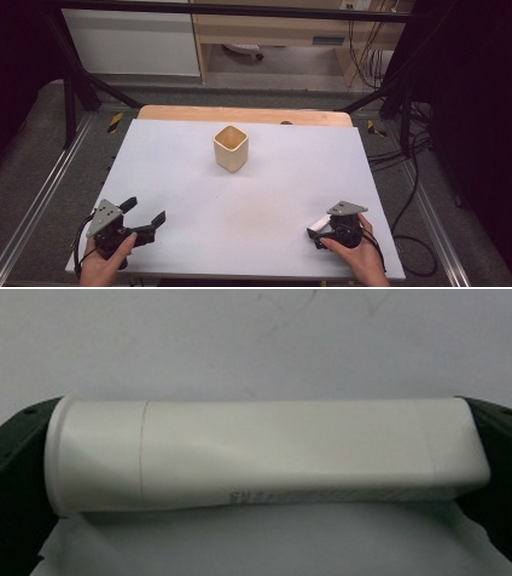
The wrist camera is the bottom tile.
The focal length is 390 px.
A gripper closing on the white tube @ (267, 455) needs an opening of about 1.9 centimetres.
The camera's distance to the white tube @ (267, 455) comes out to 7.2 centimetres.
The actual length of the white tube @ (267, 455) is close to 8.2 centimetres.
